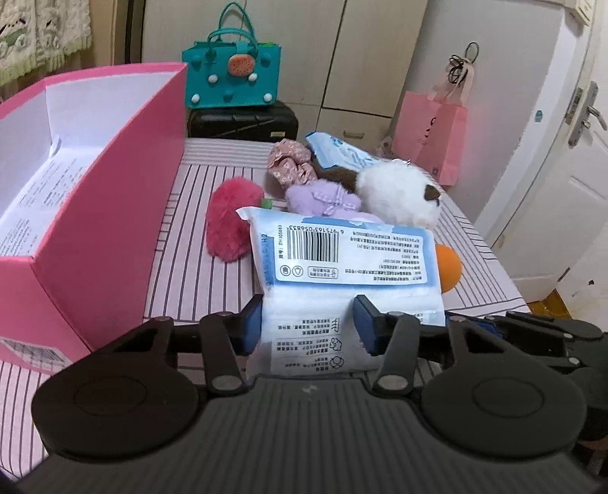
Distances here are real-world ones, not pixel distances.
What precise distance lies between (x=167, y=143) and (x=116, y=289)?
0.150m

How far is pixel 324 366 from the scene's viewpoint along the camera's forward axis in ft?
0.482

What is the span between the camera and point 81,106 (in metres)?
0.236

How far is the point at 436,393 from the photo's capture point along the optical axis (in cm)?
5.3

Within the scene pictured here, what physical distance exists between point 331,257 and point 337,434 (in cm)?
12.6

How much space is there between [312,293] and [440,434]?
0.385 feet

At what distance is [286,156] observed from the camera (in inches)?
10.71

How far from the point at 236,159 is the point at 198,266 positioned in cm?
17.1

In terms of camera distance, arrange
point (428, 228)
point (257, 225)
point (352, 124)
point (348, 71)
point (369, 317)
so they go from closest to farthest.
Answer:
point (369, 317) < point (257, 225) < point (428, 228) < point (348, 71) < point (352, 124)

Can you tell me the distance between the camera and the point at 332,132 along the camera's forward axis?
1.159m

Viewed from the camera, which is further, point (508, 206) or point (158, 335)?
point (508, 206)

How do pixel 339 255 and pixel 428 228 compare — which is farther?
pixel 428 228

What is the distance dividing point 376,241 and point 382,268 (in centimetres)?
1.8

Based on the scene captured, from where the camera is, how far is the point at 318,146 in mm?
308

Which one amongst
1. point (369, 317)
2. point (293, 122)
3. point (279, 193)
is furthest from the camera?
point (293, 122)

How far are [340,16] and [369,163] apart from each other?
2.799ft

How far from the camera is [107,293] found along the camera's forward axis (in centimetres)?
10.4

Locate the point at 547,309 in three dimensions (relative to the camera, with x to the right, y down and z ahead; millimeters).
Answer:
(1371, 426, 1155)

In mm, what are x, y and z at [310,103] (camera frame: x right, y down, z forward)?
(11, -519, 1041)

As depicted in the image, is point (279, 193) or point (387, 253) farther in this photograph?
point (279, 193)

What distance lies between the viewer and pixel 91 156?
0.259 m

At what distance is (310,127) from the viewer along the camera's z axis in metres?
1.117

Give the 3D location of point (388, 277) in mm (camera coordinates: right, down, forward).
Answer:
(52, 27, 175)
